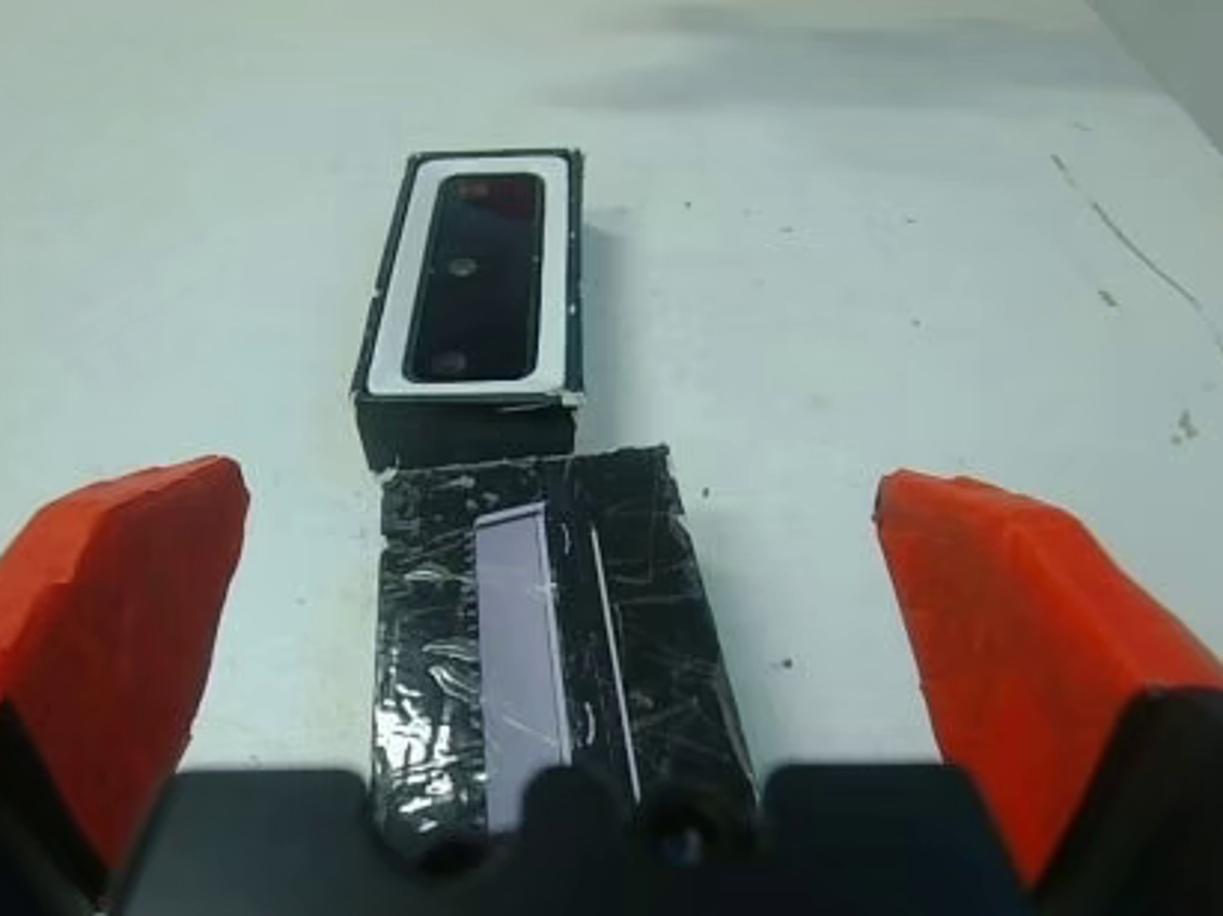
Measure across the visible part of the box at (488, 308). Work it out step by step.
True size ≈ 5.0 cm
Endpoints: (369, 310), (577, 307)
Size in pixels = sqrt((577 - 369)^2 + (310 - 307)^2) = 208 px
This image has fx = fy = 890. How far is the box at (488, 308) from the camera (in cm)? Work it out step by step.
Depth = focal length * true size / size in pixels = 890 * 5.0 / 208 = 21.4 cm
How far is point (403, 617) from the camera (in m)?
0.156
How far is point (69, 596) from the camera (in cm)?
8.3
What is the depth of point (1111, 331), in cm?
22.9
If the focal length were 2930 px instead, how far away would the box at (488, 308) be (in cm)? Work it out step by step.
Depth = focal length * true size / size in pixels = 2930 * 5.0 / 208 = 70.4 cm
